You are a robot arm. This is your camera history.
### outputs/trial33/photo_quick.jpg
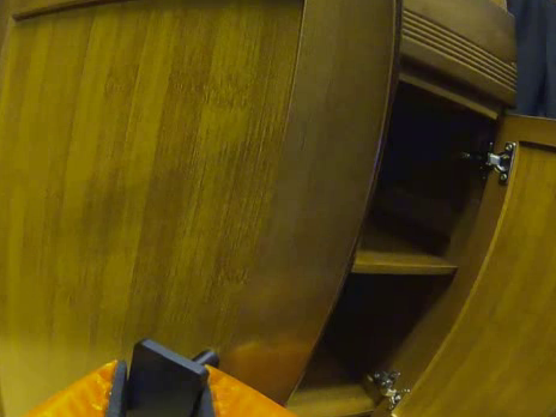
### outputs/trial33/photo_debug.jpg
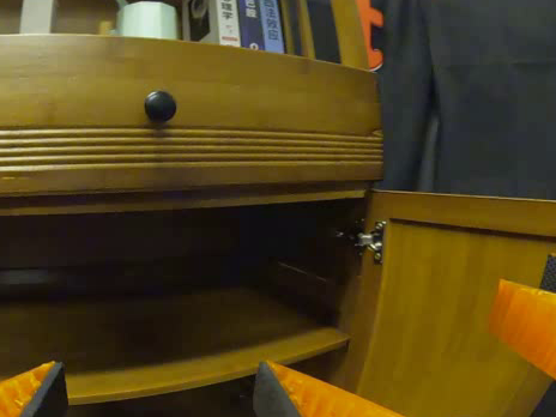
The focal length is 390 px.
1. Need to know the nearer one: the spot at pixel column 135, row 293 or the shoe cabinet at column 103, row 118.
The shoe cabinet at column 103, row 118 is closer.
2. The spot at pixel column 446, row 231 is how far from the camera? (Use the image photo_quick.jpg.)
Depth: 46.3 centimeters.
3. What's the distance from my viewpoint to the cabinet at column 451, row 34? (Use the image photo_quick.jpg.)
The camera is 31.1 centimeters from the cabinet at column 451, row 34.
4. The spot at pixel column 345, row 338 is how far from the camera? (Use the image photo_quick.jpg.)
The camera is 63.4 centimeters from the spot at pixel column 345, row 338.
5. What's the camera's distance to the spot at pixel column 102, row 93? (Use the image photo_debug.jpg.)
23.7 centimeters or so.
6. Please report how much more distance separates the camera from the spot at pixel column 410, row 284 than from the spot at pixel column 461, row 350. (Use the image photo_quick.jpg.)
by 12.0 centimeters
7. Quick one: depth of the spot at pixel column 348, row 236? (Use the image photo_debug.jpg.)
Looks like 45.6 centimeters.
